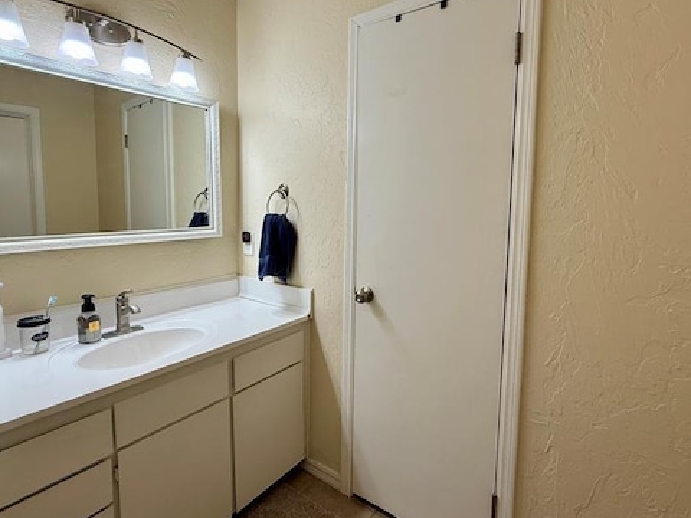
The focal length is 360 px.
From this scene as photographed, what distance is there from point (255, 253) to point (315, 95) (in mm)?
907

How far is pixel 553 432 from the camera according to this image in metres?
1.19

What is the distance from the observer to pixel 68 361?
4.29 ft

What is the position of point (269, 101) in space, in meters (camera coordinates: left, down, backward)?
(0.39, -0.82, -1.82)

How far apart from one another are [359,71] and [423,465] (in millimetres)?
1635

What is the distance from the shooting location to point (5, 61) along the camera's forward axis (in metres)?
1.25

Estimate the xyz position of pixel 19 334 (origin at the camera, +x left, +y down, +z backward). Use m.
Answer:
(1.16, 0.26, -1.35)

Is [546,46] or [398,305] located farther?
[398,305]

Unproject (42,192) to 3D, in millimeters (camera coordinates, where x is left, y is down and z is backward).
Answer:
(1136, -259, -1387)

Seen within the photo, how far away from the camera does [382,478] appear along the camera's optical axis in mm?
1643

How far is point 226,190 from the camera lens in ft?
6.62

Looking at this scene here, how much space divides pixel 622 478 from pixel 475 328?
0.57 metres

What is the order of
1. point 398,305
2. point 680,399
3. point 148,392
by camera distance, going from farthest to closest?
1. point 398,305
2. point 148,392
3. point 680,399

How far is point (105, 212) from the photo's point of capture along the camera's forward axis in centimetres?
156

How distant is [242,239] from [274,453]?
3.57 ft

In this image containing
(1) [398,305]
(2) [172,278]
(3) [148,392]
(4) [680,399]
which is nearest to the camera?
(4) [680,399]

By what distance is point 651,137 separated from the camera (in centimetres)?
92

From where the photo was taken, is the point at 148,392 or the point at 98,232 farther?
the point at 98,232

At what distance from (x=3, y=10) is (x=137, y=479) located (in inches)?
62.2

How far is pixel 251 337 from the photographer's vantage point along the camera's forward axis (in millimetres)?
1506

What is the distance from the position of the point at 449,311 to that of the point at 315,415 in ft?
3.08

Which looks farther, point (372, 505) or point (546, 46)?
point (372, 505)

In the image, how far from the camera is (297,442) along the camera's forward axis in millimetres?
1850
